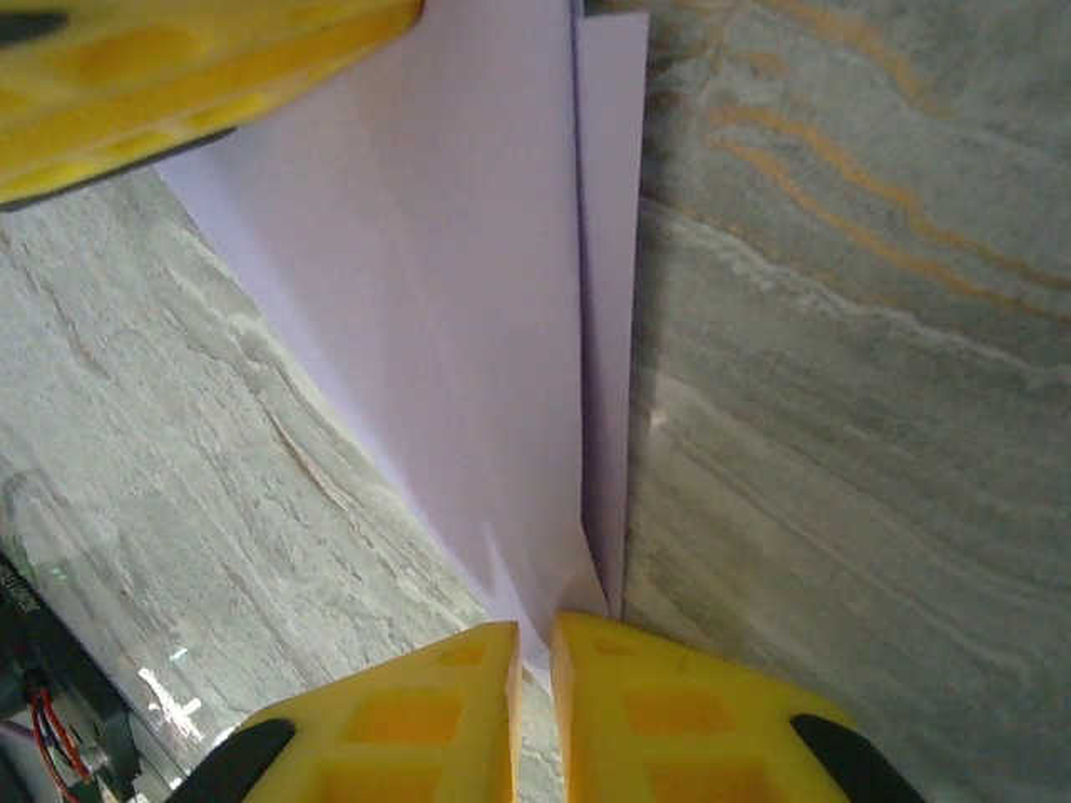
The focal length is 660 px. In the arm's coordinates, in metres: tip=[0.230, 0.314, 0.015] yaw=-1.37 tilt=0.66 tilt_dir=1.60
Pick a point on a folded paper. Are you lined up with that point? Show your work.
Folded paper: pixel (487, 301)
Going straight down, the gripper lands at: (546, 648)
Offset right in the image: about -0.007 m
Offset up in the image: about 0.049 m
Image right, in the arm's axes = (cos(yaw), sin(yaw)) = (cos(-1.37), sin(-1.37)) = (0.199, -0.980)
Image up, in the arm's axes = (-sin(yaw), cos(yaw)) = (0.980, 0.199)
Move = offset right * image right + offset up * image up = -0.007 * (0.199, -0.980) + 0.049 * (0.980, 0.199) = (0.047, 0.017) m
New position = tip + move = (0.230, 0.314) + (0.047, 0.017) = (0.277, 0.331) m
Length of the move = sqrt(0.047^2 + 0.017^2) = 0.050 m
Lined up (within 0.02 m)? 0.050 >= 0.02, so no
